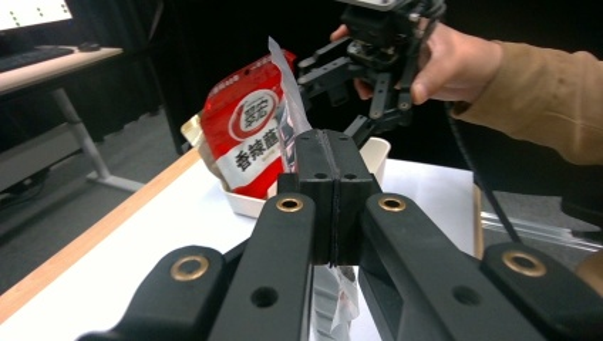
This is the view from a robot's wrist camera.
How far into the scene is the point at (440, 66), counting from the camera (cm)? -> 25.8 cm.
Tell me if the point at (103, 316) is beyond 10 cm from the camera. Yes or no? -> Yes.
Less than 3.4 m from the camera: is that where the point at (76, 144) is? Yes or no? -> Yes.
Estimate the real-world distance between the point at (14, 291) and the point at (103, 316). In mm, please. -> 155 mm.
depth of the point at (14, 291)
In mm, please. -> 408 mm.
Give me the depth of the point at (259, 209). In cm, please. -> 44.9 cm.
